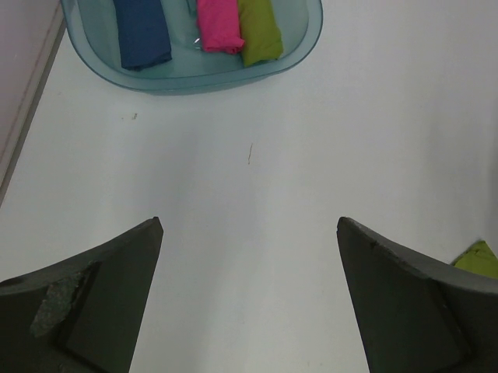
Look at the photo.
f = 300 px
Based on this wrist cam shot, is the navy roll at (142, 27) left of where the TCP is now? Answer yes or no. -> Yes.
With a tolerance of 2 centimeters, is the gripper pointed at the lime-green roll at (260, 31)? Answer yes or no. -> No.
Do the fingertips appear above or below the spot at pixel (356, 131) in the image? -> The fingertips appear below the spot at pixel (356, 131) in the image.
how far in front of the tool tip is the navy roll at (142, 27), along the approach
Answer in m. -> Close to 0.275 meters.
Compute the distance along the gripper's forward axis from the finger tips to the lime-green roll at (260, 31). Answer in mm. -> 283 millimeters in the pointing direction.
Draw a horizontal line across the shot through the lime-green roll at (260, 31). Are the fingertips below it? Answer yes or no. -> Yes.
